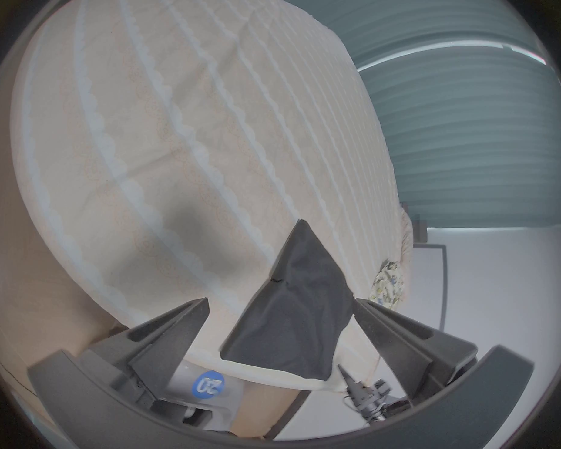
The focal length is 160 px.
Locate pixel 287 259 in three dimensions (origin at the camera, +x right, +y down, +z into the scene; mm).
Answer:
(10, 47, 208)

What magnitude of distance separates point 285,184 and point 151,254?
19.2 centimetres

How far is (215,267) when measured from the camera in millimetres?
156

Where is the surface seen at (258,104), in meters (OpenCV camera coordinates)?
(-0.032, -0.179, 0.199)

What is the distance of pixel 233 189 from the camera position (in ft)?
0.571

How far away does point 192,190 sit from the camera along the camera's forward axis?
143 millimetres

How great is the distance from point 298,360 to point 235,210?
0.273m

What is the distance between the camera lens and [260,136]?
20.1cm

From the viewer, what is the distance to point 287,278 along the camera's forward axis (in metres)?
0.201

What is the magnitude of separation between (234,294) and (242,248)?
0.054 meters

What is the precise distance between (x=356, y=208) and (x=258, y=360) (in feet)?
1.394

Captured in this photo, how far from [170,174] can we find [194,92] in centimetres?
10.7

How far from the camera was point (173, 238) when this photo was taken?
0.424 feet

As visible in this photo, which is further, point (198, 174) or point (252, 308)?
point (252, 308)

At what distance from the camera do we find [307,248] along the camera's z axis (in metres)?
0.237

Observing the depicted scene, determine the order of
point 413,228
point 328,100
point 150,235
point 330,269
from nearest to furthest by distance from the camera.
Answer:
point 150,235 → point 330,269 → point 328,100 → point 413,228

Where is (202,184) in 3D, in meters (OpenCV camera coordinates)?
(-0.080, -0.042, 0.150)

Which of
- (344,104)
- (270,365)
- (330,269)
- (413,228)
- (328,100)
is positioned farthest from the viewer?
(413,228)

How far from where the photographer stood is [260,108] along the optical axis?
0.656 feet

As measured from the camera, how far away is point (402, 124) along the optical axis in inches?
39.62

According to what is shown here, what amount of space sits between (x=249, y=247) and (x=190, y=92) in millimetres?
199

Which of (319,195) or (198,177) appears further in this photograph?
(319,195)

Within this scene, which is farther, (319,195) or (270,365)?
(319,195)
